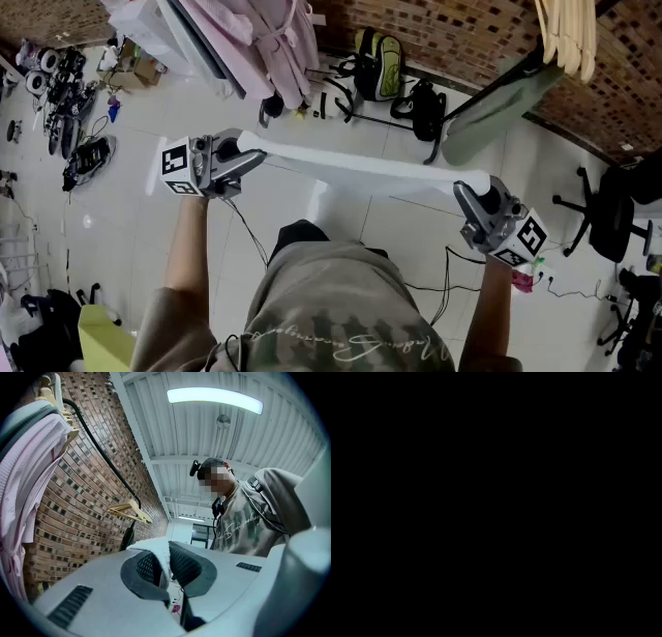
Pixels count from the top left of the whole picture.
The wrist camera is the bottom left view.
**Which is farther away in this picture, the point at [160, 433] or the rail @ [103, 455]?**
I'd go with the point at [160, 433].

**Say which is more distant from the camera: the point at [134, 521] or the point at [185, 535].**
The point at [185, 535] is farther.

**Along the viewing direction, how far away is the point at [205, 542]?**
That's 12.1 ft.

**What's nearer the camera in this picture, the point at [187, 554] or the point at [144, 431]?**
The point at [187, 554] is nearer.

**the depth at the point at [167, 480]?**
About 7.9 ft from the camera.

